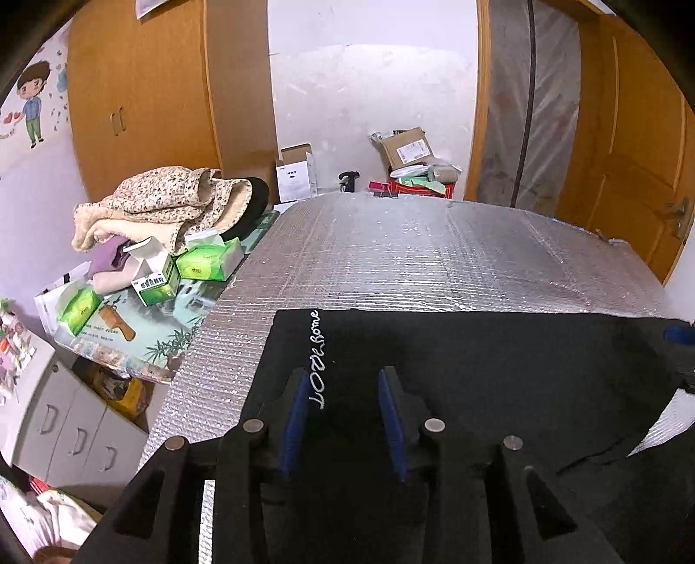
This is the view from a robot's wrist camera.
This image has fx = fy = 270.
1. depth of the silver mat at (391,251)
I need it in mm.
342
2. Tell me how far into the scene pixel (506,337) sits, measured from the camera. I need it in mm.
219
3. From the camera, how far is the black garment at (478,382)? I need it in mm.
186
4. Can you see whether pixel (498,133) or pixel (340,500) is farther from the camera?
pixel (498,133)
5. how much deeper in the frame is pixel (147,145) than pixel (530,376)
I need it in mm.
417
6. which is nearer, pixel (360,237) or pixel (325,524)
pixel (325,524)
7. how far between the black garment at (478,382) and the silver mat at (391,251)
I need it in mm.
208
